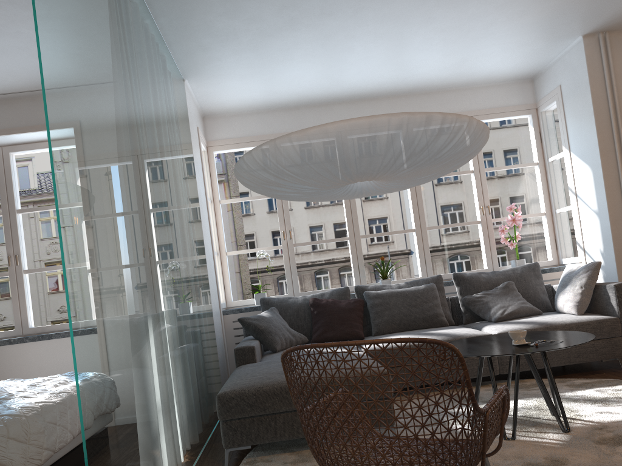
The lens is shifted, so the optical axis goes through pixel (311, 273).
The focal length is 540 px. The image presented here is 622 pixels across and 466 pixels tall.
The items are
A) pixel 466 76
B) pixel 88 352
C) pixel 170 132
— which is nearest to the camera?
pixel 88 352

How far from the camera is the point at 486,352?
8.80ft

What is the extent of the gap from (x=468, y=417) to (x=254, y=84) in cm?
392

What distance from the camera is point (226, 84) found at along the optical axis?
474 centimetres

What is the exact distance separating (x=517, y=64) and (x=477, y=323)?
2557 mm

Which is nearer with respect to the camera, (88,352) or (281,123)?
(88,352)

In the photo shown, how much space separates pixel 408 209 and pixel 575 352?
55.1 metres

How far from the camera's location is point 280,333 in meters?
4.38

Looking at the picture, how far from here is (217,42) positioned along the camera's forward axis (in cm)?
395

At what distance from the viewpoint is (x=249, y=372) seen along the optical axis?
332 cm

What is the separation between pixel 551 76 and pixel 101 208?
482cm

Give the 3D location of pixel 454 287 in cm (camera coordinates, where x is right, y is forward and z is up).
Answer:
(139, 519, -14)

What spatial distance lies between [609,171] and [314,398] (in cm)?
346

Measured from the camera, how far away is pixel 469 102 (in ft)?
18.3

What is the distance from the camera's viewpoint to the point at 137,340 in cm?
225

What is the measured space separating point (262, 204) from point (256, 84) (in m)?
58.6

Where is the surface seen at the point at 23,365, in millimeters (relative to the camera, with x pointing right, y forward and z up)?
(-2348, 4385, -754)

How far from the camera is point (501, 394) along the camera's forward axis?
1923 millimetres

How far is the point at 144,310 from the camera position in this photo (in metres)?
2.42

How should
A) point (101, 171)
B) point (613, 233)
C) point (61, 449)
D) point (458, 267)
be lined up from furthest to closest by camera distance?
point (458, 267) → point (613, 233) → point (61, 449) → point (101, 171)

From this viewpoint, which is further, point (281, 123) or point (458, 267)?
point (458, 267)

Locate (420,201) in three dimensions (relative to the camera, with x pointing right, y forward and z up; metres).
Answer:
(1.13, 5.52, 0.74)

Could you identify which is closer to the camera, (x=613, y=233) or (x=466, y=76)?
(x=613, y=233)
